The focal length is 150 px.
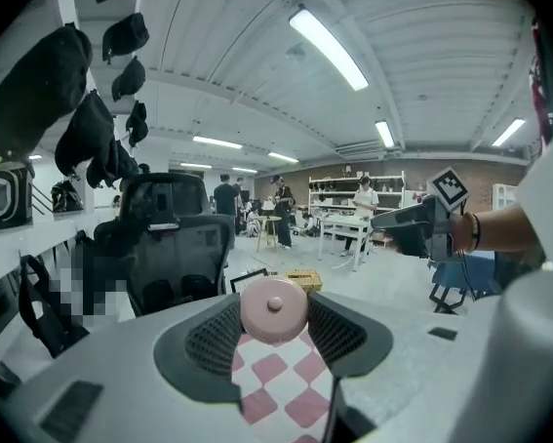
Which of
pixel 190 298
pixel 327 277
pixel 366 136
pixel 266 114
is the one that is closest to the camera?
pixel 190 298

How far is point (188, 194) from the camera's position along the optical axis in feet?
1.49

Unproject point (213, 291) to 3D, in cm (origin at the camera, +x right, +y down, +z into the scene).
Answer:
(-30.3, 33.6, 63.2)

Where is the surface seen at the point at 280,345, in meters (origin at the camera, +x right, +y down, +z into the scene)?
(0.014, 0.365, 0.354)

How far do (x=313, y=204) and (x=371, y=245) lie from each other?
2.29 m

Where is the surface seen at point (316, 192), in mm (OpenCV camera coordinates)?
(1354, -976, 4851)

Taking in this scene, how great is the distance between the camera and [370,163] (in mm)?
3785

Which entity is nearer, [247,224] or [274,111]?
[274,111]

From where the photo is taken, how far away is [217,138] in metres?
3.57

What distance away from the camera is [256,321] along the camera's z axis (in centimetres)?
8.1

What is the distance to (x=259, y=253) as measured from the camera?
2.92m

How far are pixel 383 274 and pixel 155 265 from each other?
2.75 m

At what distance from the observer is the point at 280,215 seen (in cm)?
318.0

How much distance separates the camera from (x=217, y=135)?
11.172 ft

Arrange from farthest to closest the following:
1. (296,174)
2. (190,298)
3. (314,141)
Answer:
(296,174)
(314,141)
(190,298)

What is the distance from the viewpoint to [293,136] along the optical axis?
139.73 inches

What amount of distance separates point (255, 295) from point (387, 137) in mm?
3662

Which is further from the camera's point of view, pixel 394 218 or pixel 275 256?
pixel 275 256

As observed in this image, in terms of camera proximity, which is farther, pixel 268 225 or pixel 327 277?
pixel 268 225

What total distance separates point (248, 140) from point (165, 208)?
425.6cm

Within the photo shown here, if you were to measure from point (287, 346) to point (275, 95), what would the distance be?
2973 mm

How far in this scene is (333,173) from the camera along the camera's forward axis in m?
4.56

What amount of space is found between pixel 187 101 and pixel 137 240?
9.541ft
